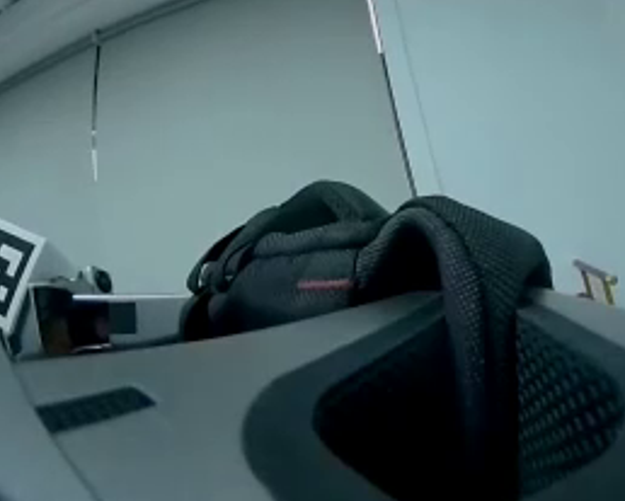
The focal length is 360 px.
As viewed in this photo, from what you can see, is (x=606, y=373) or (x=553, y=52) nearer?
(x=606, y=373)

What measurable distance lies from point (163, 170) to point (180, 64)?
20.85 inches

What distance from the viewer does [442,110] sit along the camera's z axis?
124.6 centimetres

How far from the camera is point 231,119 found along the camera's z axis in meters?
1.757

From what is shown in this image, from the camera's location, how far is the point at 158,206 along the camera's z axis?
1960 mm

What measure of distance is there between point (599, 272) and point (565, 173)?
407 millimetres

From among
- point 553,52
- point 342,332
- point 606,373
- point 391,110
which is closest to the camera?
point 606,373

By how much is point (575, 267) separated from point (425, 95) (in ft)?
2.860

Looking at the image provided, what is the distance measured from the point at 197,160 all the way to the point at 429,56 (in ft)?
3.900

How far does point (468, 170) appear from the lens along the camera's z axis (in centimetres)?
124.2

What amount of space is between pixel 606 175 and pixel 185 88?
197.8 centimetres

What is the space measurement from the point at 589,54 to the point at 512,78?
36.0 centimetres

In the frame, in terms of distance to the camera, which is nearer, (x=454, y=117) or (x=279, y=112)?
(x=454, y=117)

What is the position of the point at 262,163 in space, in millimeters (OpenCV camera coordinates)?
(-230, -372, 1718)

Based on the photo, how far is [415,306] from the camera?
0.096m

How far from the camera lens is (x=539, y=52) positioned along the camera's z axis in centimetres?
107.5

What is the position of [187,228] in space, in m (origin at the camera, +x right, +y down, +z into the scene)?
(-0.587, -0.083, 1.906)

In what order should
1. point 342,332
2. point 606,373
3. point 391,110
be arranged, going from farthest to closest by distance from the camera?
point 391,110, point 342,332, point 606,373

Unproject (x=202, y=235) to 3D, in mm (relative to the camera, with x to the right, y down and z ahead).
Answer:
(-508, -53, 1877)

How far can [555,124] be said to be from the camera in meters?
1.099

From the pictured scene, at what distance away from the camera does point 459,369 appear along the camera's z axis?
8.9 centimetres

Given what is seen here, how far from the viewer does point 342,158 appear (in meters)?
1.580

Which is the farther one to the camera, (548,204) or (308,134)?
(308,134)
